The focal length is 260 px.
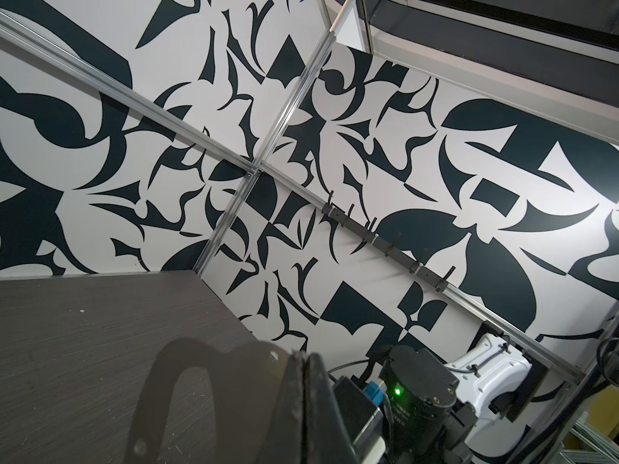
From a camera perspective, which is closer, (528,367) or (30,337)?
(528,367)

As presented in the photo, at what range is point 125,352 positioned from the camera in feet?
1.700

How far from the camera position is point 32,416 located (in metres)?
0.356

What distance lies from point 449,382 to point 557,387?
24.60 inches

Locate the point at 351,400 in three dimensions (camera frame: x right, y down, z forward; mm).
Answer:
(24, 93, 159)

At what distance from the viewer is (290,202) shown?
0.905 meters

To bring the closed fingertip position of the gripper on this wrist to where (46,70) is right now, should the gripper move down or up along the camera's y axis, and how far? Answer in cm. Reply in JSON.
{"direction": "up", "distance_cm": 30.1}

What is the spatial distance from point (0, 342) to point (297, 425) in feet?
1.988

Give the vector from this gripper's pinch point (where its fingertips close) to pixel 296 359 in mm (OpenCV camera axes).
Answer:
(-1, -7, -7)

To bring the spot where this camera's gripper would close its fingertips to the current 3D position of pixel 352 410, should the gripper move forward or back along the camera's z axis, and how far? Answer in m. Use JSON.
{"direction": "forward", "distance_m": 0.059}

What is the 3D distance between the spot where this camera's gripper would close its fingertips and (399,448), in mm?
189

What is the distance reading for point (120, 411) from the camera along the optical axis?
1.393 ft

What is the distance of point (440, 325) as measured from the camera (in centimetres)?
71.9

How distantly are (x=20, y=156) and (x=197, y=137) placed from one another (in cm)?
34.3

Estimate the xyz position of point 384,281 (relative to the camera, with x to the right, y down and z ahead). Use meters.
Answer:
(0.220, 0.134, 0.778)

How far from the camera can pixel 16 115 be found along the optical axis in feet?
1.367

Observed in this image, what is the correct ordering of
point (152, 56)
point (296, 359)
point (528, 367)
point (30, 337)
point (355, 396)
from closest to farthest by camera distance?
point (296, 359), point (355, 396), point (528, 367), point (30, 337), point (152, 56)

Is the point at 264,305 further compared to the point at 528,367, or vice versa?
the point at 264,305

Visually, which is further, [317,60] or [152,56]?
[317,60]

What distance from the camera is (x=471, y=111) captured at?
0.740 meters

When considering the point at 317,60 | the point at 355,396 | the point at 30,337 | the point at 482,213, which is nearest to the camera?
the point at 355,396

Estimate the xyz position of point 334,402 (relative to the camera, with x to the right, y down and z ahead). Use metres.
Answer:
(0.007, 0.044, 0.074)

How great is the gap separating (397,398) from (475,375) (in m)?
0.198

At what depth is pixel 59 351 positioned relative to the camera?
445mm

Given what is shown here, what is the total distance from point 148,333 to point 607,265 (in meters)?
1.060

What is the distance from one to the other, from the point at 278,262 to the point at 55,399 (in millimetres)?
597

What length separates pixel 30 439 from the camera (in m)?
0.337
